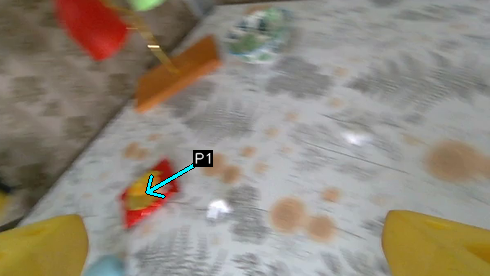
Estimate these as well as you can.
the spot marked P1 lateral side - Left
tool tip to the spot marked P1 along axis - 12 in
